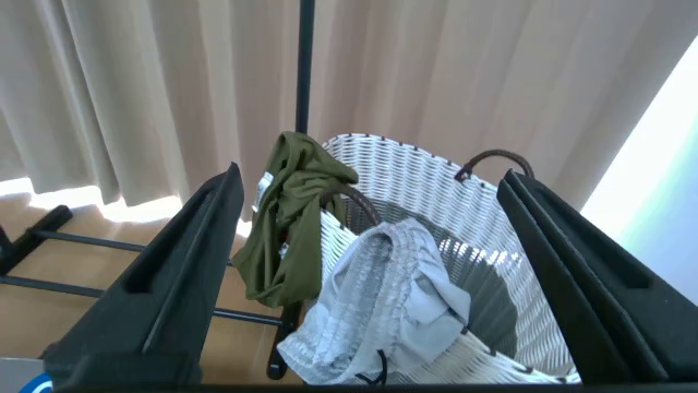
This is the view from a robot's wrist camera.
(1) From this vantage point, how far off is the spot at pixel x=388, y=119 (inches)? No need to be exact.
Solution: ~38 inches.
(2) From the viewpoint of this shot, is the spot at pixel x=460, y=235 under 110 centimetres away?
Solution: Yes.
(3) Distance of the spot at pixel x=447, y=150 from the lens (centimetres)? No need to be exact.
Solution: ~102 centimetres.
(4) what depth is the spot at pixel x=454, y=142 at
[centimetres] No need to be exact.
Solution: ~102 centimetres.
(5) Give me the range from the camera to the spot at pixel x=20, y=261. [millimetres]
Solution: ~851 millimetres.
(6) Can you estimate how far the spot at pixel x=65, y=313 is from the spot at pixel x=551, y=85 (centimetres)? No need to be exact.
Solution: ~122 centimetres.
